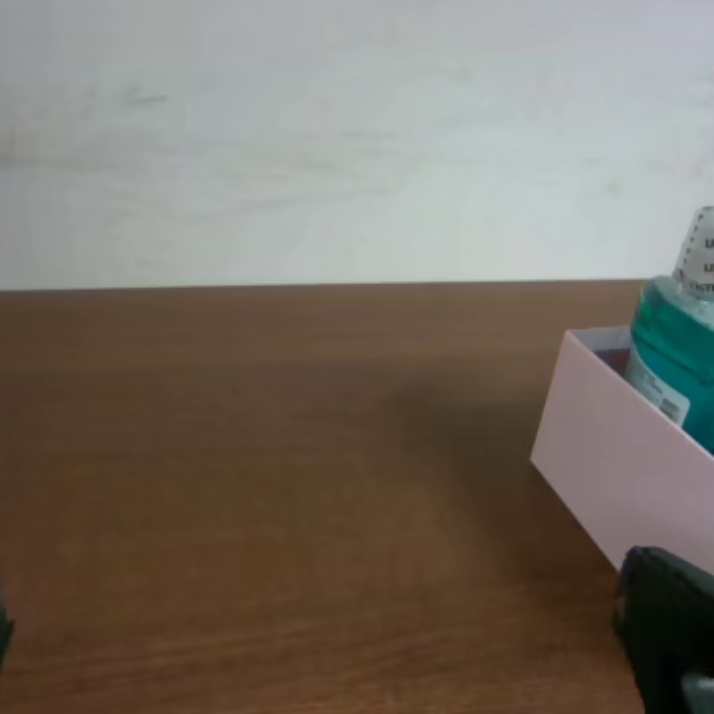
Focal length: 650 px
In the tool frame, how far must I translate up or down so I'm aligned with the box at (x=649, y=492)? down: 119 millimeters
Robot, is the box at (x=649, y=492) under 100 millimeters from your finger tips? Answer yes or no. no
